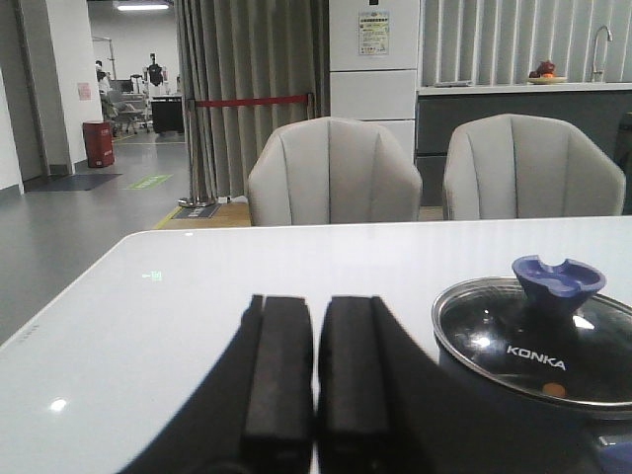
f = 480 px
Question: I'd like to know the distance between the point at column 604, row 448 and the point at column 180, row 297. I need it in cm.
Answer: 50.9

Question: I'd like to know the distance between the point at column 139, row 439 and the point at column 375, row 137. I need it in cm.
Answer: 111.8

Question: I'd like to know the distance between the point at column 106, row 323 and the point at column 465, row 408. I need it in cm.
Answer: 57.8

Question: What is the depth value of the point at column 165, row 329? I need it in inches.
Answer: 22.2

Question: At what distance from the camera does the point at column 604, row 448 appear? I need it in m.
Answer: 0.269

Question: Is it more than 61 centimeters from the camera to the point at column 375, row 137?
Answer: yes

